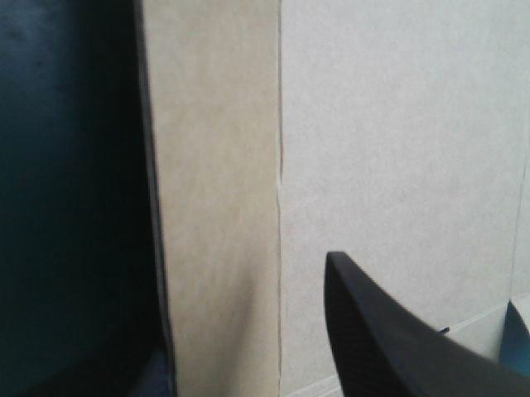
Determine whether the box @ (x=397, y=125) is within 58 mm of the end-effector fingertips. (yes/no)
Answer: No
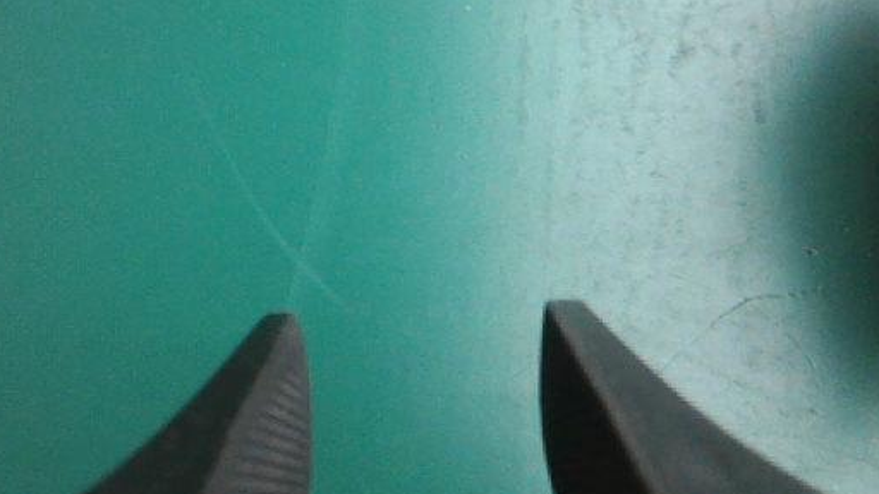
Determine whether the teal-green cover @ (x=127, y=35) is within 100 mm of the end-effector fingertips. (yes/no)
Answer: No
